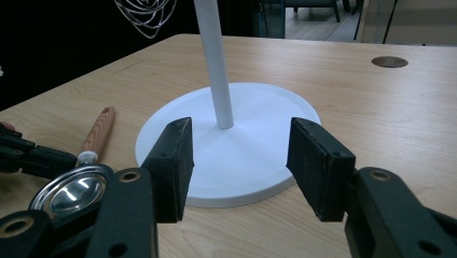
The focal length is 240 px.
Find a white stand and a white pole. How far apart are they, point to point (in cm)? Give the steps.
White stand: pixel (241, 174), depth: about 20.8 cm
White pole: pixel (215, 48), depth: about 21.1 cm
Offset in the image plane: about 11.6 cm
Depth offset = 21.1 - 20.8 = 0.3 cm
Distance = sqrt(offset in the image plane^2 + depth offset^2) = sqrt(11.6^2 + 0.3^2) = 11.6 cm
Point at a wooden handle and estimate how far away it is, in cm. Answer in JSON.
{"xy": [99, 133], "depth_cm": 28.2}
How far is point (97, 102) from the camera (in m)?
0.39
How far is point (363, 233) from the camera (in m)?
0.07
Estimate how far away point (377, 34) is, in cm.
131.0
